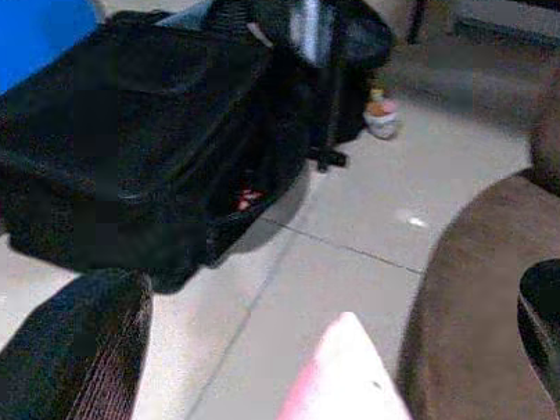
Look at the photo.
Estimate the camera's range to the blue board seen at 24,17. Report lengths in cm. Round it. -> 109
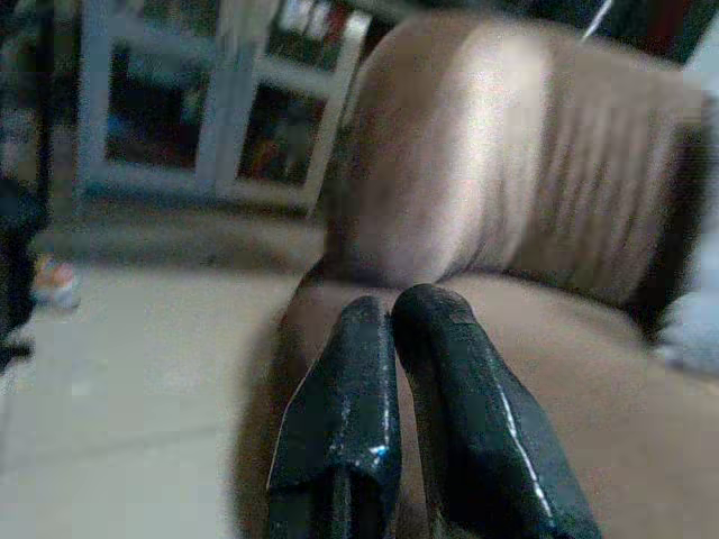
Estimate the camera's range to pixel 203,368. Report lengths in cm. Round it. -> 84
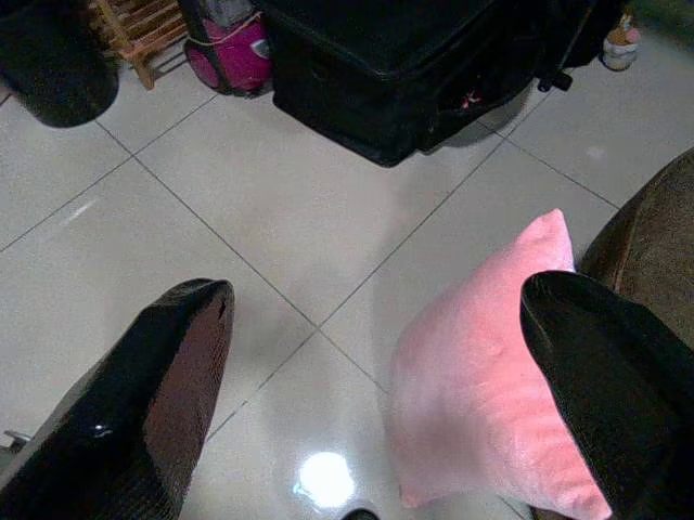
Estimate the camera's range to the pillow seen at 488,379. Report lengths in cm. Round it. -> 40
